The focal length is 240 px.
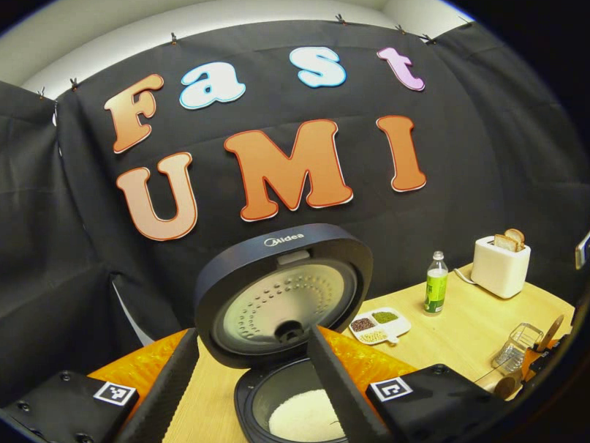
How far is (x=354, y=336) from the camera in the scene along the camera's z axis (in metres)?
0.552

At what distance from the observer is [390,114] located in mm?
679

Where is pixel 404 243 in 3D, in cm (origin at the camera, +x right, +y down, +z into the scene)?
(39.0, 8.0, 75.7)

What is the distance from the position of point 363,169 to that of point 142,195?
2.450ft

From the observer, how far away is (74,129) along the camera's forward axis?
60.4 centimetres

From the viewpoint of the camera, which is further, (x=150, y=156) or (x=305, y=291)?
(x=150, y=156)

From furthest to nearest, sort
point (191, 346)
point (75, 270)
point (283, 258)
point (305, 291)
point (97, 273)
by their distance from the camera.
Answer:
1. point (97, 273)
2. point (75, 270)
3. point (305, 291)
4. point (283, 258)
5. point (191, 346)

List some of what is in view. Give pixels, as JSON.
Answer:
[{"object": "rice cooker", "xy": [289, 412]}]

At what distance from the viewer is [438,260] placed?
0.547 meters

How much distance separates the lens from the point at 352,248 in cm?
23.9

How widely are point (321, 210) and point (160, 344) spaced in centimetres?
64.0

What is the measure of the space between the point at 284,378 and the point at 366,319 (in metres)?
0.390

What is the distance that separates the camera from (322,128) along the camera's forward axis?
0.663 metres

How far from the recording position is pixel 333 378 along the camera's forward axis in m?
0.089

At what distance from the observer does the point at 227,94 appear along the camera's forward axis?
63.9cm

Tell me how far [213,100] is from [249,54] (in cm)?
25.6

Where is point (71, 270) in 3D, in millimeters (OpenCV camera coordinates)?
(-768, 191, 517)

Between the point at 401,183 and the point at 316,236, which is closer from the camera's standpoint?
the point at 316,236
